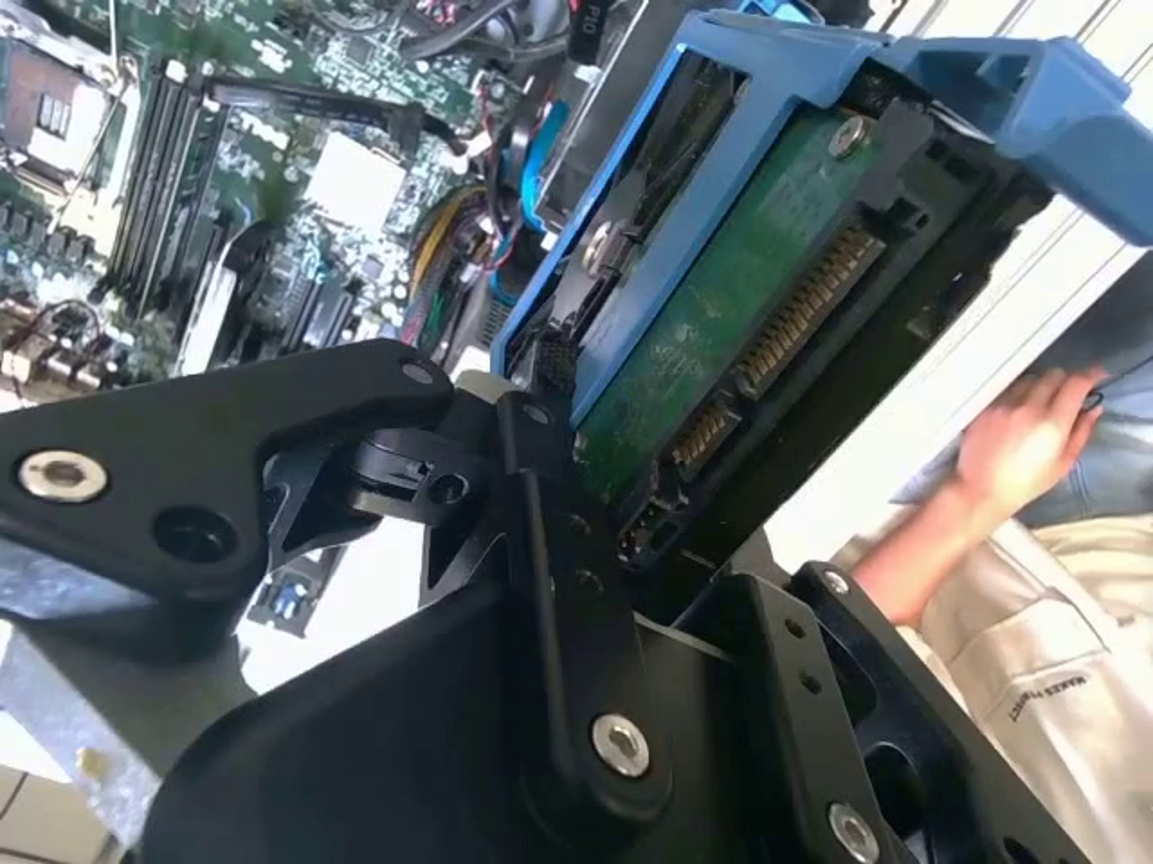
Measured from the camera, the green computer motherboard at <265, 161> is 40.1 centimetres away.
